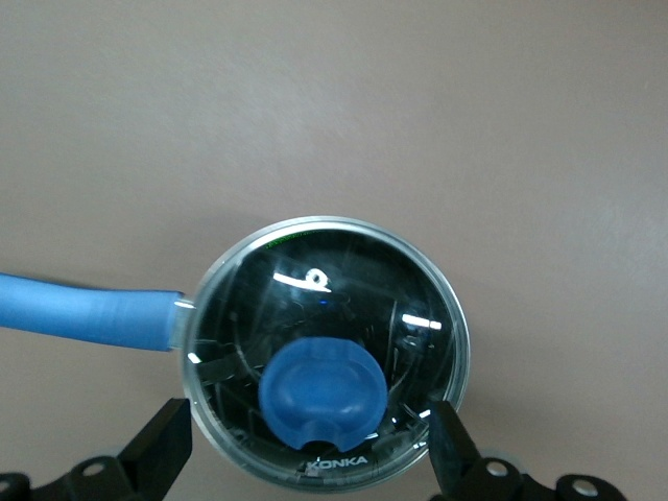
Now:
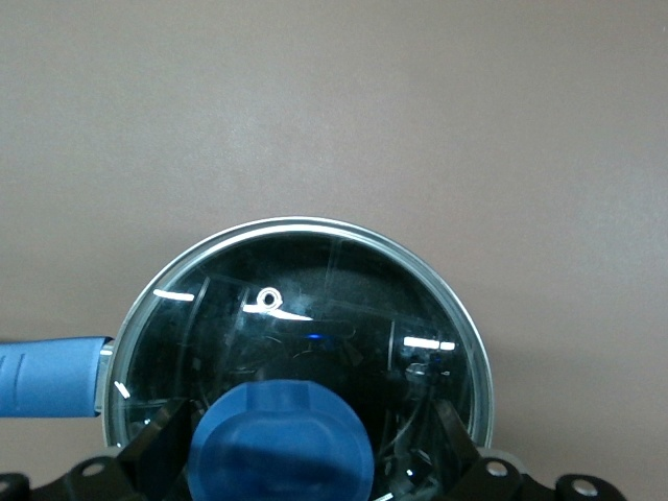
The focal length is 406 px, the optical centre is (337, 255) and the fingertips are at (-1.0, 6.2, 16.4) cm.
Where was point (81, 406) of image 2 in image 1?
[160, 343]
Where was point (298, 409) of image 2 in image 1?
[339, 359]
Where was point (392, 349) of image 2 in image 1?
[393, 323]
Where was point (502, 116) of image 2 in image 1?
[504, 141]
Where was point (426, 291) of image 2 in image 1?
[429, 283]
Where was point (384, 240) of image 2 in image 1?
[406, 241]
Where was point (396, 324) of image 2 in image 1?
[397, 303]
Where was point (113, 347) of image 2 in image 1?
[192, 301]
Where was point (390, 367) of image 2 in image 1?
[391, 337]
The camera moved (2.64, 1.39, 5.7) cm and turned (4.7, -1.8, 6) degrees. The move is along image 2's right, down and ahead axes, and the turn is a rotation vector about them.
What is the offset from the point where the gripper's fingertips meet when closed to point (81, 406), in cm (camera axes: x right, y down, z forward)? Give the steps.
Match in image 1: (160, 343)
Lens distortion: small
Corrected for the turn = (160, 343) rotated by (-4.7, 1.8, -6) degrees = (183, 395)
Parallax in x = 183 − 81 = 102 px
Pixels from centre = 183 − 337 = -154 px
Depth = (focal length × move right − pixels from centre × move ahead) / parallax = (406 × 2.64 − (-154) × 5.7) / 102 = (1071.84 − (-877.8)) / 102 = 1949.64 / 102 = 19.1 cm
Right of the camera ≈ -12.2 cm
Down from the camera ≈ 7.2 cm
Offset = (right, down, depth) − fingertips = (-12.2, 7.2, 19.1) − (-1.0, 6.2, 16.4) = (-11.2, 1.0, 2.7) cm
Is that point where the fingertips would close? no
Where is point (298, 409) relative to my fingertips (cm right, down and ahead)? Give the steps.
Match in image 1: (339, 359)
Lens distortion: small
Corrected for the turn = (339, 359) rotated by (-4.7, 1.8, -6) degrees = (365, 394)
Parallax in x = 365 − 298 = 67 px
Pixels from centre = 365 − 337 = 28 px
Depth = (focal length × move right − pixels from centre × move ahead) / parallax = (406 × 2.64 − 28 × 5.7) / 67 = (1071.84 − 159.6) / 67 = 912.24 / 67 = 13.6 cm
Right of the camera = (x − centre x) × depth / focal length = (298 − 337) × 13.6 / 406 = -1.3 cm
Down from the camera = (y − centre y) × depth / focal length = (409 − 255) × 13.6 / 406 = 5.2 cm
Offset = (right, down, depth) − fingertips = (-1.3, 5.2, 13.6) − (-1.0, 6.2, 16.4) = (-0.3, -1.0, -2.8) cm
Is that point where the fingertips would close? maybe
